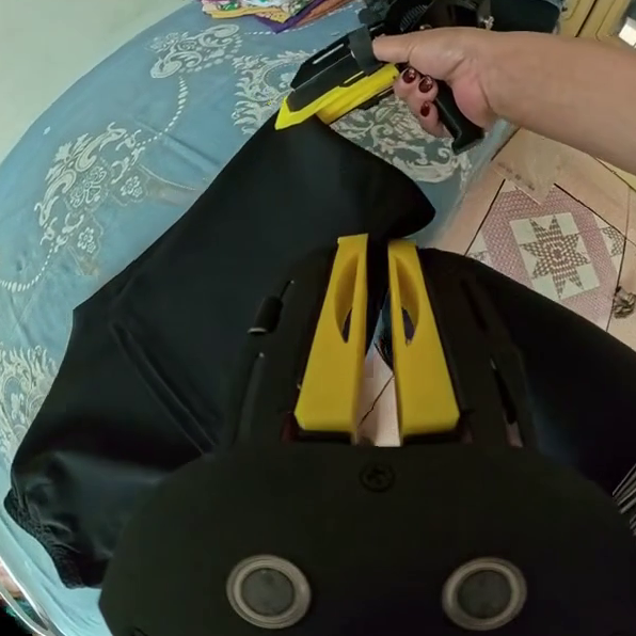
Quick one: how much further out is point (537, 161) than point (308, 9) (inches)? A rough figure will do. 29
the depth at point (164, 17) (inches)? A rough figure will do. 35
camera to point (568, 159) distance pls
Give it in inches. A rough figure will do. 56
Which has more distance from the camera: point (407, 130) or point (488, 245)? point (488, 245)
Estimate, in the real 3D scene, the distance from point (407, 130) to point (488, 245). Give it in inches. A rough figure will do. 41
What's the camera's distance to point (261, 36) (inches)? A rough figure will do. 29
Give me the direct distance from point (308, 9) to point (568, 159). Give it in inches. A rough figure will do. 79
